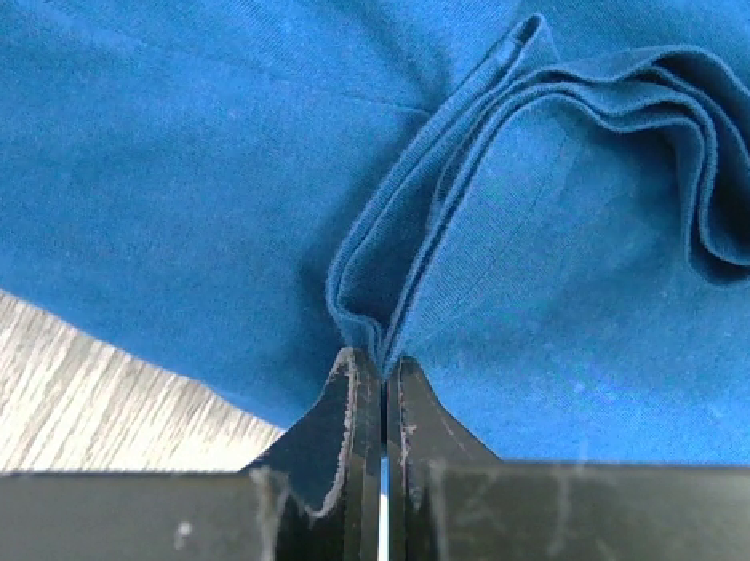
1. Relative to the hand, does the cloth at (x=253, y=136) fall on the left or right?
Left
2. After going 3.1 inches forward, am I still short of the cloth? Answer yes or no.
No
